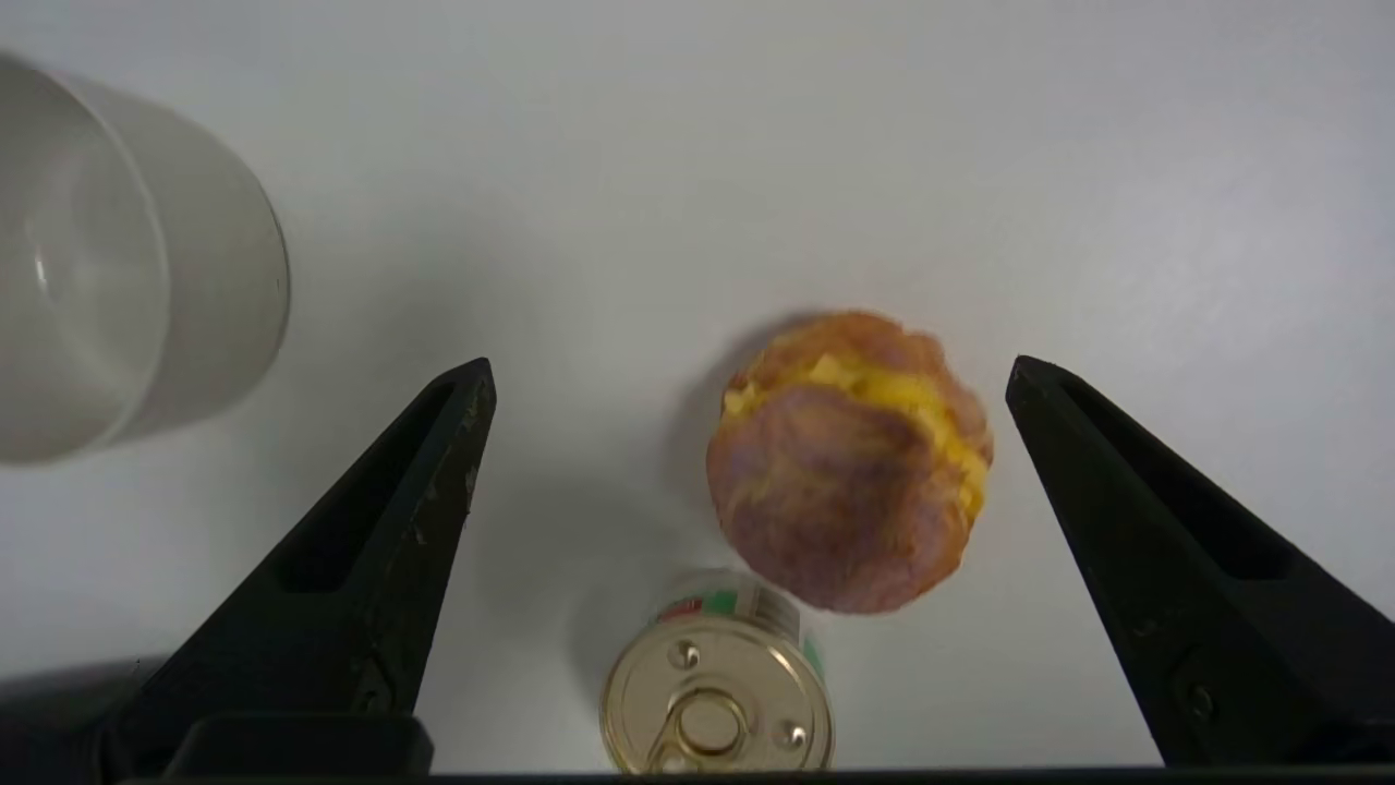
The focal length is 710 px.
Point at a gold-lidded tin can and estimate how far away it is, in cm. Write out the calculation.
Location: (714, 699)
Opposite edges: (612, 672), (821, 669)
Span in the image = sqrt((821 - 612)^2 + (672 - 669)^2) = 209 px
True span: about 5.9 cm
Depth = focal length * true span / span in the image = 710 * 5.9 / 209 = 20.0 cm
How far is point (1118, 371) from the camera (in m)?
0.20
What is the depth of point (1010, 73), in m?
0.20
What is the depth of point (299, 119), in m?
0.24
